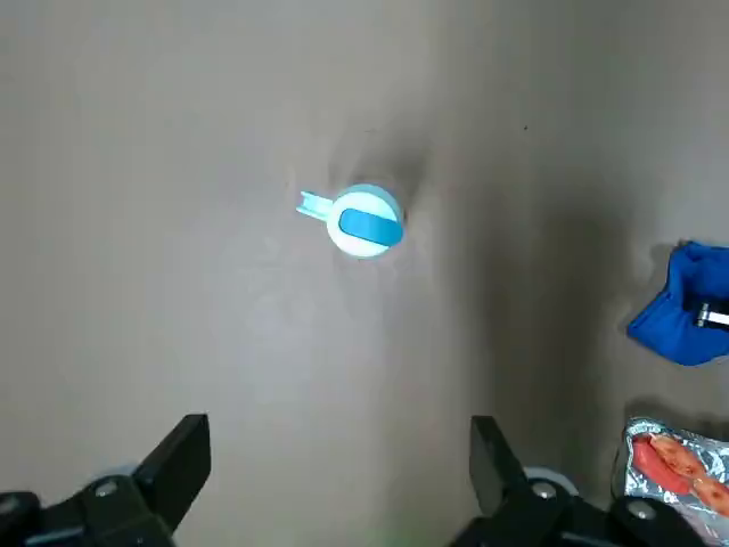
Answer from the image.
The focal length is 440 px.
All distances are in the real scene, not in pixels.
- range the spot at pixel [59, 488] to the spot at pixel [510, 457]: 78.1 cm.
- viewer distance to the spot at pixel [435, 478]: 62.9 cm.
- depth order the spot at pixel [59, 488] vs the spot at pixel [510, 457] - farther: The spot at pixel [59, 488].
